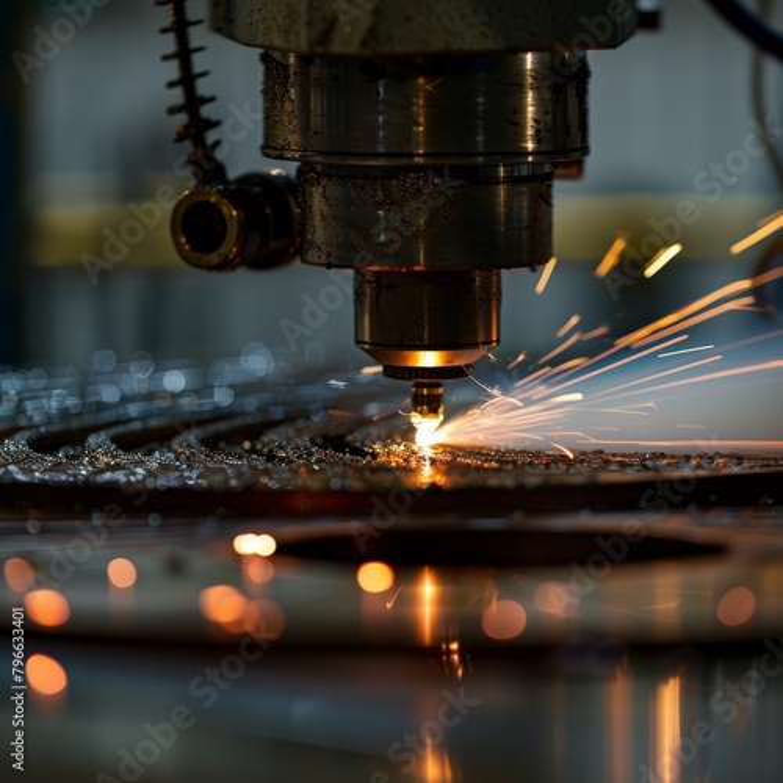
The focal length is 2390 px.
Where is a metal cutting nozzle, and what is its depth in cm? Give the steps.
Location: (426, 409)
Opposite edges: (425, 445), (428, 381)
Apparent span = √((428 - 425)² + (445 - 381)²) = 64 px
True span ≈ 2.0 cm
Distance from the camera = focal length × true span / apparent span = 2390 × 2.0 / 64 = 74.7 cm
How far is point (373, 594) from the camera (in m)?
0.675
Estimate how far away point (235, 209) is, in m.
0.725
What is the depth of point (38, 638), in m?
0.644
